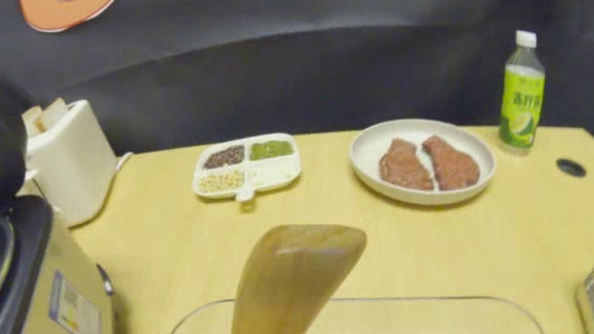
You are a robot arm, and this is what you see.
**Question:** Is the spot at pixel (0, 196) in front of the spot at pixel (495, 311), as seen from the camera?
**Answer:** yep

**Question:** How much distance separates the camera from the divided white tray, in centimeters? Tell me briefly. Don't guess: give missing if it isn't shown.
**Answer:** Somewhere near 49.9 centimetres.

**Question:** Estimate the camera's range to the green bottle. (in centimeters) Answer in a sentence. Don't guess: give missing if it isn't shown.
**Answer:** It's roughly 41.4 centimetres from the lens.

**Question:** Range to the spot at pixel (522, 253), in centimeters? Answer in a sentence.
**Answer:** The depth is 29.4 centimetres.

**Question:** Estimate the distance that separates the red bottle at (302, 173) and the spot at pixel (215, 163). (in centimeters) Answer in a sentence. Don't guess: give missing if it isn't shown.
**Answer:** missing

